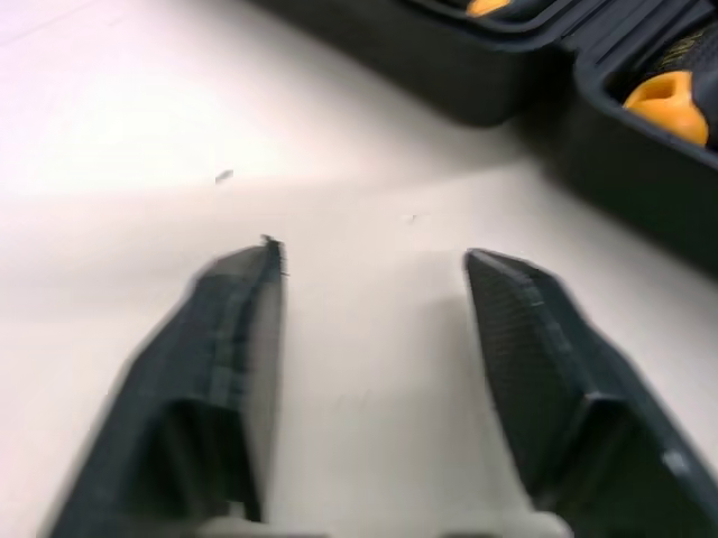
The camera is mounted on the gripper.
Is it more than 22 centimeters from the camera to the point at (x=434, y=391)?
No.
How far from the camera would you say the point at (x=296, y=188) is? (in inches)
The point at (x=296, y=188) sits about 4.8 inches away.
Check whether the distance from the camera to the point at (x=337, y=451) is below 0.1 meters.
Yes.
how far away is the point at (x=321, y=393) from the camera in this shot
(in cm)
It's roughly 9.0 centimeters from the lens.
